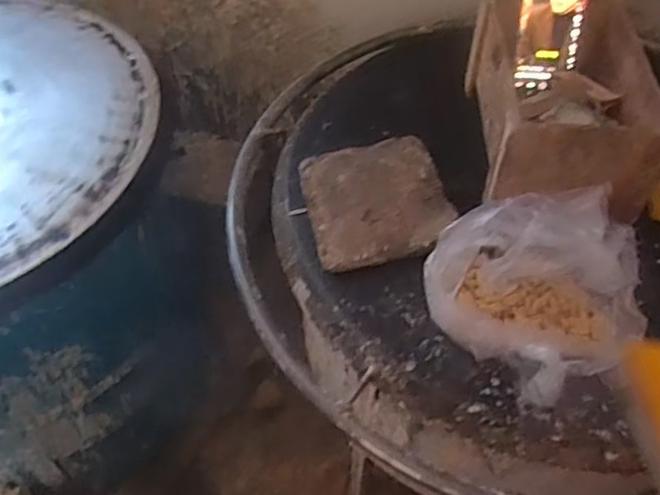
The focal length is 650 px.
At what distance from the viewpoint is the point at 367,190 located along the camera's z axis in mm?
741

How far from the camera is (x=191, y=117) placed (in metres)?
1.493

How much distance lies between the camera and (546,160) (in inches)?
25.27

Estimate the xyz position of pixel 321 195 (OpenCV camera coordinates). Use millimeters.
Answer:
(-10, -59, 740)

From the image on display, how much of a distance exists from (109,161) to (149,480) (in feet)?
2.324

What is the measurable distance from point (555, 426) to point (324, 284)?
0.259 metres

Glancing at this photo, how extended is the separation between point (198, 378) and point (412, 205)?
2.584 feet

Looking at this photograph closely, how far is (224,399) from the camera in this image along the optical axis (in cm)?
135.6

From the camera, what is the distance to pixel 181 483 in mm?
1271

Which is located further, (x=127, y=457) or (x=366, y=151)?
(x=127, y=457)

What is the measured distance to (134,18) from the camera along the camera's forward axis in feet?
4.199

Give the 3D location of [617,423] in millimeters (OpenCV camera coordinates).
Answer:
(258, 158, 579)

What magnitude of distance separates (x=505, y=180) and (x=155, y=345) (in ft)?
2.870

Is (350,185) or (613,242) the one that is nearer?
(613,242)

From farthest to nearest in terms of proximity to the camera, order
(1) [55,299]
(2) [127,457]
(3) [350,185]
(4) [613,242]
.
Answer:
(2) [127,457], (1) [55,299], (3) [350,185], (4) [613,242]

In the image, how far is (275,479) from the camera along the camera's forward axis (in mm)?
1341

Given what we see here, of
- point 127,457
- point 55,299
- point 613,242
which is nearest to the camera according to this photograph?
point 613,242

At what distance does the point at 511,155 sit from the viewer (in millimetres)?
641

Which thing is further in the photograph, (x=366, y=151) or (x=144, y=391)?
(x=144, y=391)

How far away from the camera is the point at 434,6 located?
3.884 ft

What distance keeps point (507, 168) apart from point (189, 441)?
0.924m

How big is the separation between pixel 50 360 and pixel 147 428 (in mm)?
401

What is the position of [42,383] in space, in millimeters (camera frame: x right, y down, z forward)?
(-420, 199, 943)
